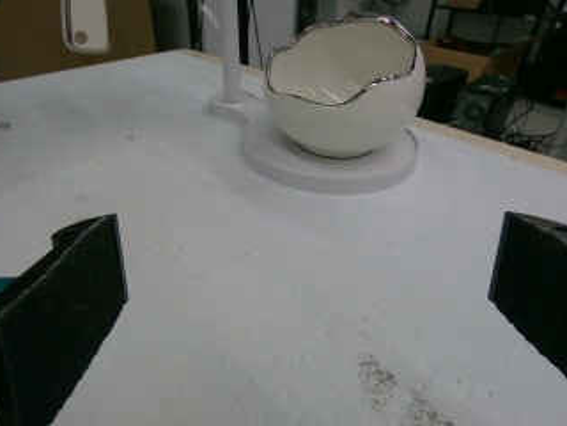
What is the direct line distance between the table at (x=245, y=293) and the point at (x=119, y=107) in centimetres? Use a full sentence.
Between the table at (x=245, y=293) and the point at (x=119, y=107), the distance is 35.1 cm.
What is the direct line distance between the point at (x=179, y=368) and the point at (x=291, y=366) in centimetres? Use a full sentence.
Between the point at (x=179, y=368) and the point at (x=291, y=366), the distance is 5.4 cm.
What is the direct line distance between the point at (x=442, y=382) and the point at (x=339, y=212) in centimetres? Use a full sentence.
Between the point at (x=442, y=382) and the point at (x=339, y=212), the distance is 14.1 cm.
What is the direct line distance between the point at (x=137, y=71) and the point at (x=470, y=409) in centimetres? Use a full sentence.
Between the point at (x=137, y=71) and the point at (x=470, y=409), the distance is 61.5 cm.
